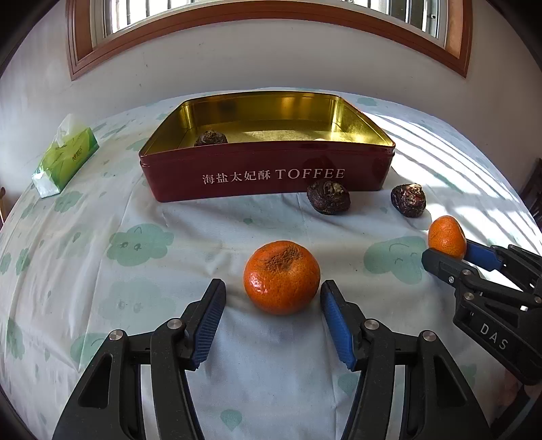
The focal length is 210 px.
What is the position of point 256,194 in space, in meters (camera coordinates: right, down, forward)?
(-0.014, -0.030, 0.182)

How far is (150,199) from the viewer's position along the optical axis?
17.8 cm

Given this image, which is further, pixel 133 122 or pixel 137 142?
pixel 133 122

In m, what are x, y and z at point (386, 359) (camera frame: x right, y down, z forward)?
(0.039, 0.044, 0.052)

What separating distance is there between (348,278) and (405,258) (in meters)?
0.056

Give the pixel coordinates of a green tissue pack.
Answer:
(64,159)

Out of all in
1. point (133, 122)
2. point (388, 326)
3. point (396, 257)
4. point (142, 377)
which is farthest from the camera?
point (133, 122)

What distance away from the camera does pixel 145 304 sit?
4.51 inches

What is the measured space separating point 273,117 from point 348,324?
304 mm

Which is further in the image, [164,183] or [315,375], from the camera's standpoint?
[164,183]

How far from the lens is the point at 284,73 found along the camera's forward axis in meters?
0.499

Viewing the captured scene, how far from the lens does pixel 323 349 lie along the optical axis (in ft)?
0.331

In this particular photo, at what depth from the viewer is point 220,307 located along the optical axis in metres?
0.107

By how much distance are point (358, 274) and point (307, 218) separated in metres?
0.059

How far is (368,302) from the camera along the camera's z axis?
11.8 centimetres

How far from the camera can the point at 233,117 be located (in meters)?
0.285

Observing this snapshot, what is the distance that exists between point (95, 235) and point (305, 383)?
0.215 meters

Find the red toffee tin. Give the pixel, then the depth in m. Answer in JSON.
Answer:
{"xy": [264, 176], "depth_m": 0.168}

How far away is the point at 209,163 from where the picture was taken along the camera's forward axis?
0.503ft
